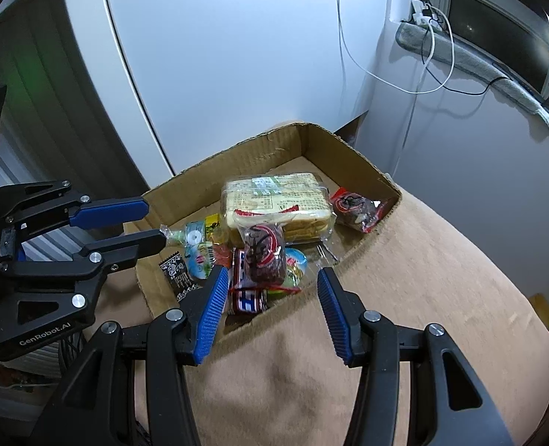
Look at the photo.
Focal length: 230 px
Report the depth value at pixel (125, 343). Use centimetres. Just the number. 6.2
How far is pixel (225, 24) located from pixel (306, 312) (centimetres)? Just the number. 34.2
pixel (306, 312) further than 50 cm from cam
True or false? false
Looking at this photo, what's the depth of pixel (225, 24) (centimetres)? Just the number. 19.5
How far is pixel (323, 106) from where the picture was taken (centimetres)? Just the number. 45.8
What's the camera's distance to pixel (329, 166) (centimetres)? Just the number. 29.2
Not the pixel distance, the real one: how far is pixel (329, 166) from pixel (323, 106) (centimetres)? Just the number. 25.1
